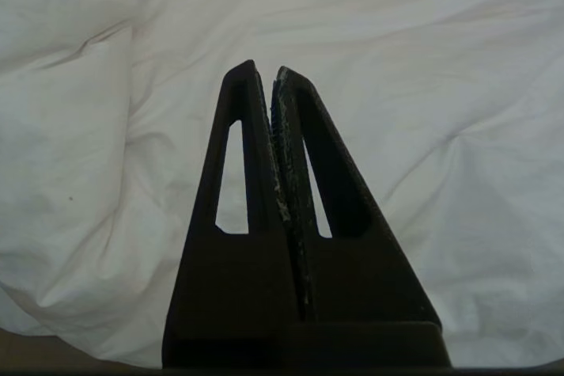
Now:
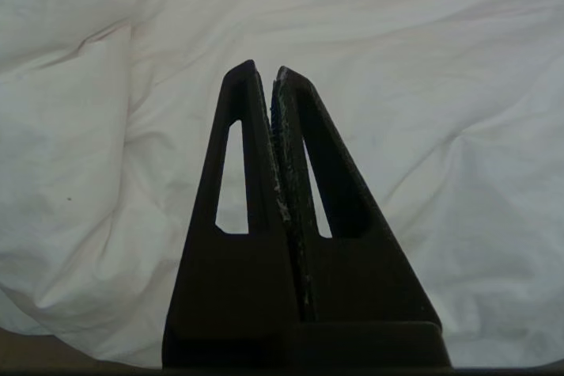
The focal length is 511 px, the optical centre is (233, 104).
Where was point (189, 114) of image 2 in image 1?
[190, 115]
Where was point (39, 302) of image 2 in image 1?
[41, 301]
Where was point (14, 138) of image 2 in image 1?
[16, 138]
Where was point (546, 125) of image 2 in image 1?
[545, 126]
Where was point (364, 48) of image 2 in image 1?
[363, 50]
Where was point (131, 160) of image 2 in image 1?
[132, 160]
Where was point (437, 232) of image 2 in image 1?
[437, 232]
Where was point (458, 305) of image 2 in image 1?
[457, 305]
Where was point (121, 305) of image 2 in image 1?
[122, 304]
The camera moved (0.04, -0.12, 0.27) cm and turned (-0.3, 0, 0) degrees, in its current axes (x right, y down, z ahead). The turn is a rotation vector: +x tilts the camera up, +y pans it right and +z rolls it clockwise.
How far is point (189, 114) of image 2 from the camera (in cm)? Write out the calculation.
In image 1: (190, 115)
Lens distortion: small
Without the rotation = (190, 115) rotated by (0.3, 0, 0) degrees = (190, 112)
Disparity in y = 112 − 114 = -2 px, too small to triangulate
Depth by eye ≈ 40.6 cm
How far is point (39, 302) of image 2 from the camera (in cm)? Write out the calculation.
In image 1: (41, 301)
Lens distortion: small
Without the rotation = (41, 301) rotated by (0.3, 0, 0) degrees = (41, 298)
Disparity in y = 298 − 302 = -4 px, too small to triangulate
Depth by eye ≈ 33.0 cm
